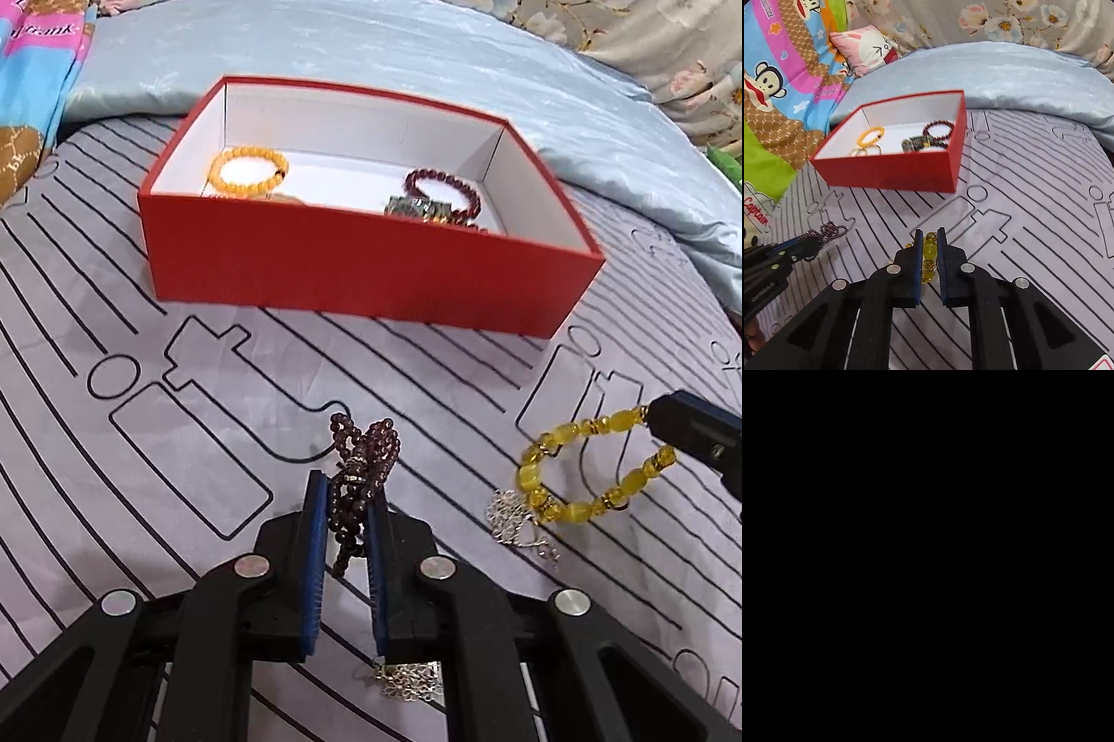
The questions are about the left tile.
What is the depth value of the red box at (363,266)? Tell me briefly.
195 mm, roughly.
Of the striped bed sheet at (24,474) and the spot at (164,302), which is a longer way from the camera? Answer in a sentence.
My answer is the spot at (164,302).
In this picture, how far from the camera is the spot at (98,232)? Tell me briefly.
Roughly 222 mm.
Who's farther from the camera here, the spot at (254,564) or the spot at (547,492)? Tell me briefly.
Probably the spot at (547,492).
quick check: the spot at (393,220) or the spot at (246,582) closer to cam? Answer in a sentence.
The spot at (246,582) is the nearer one.
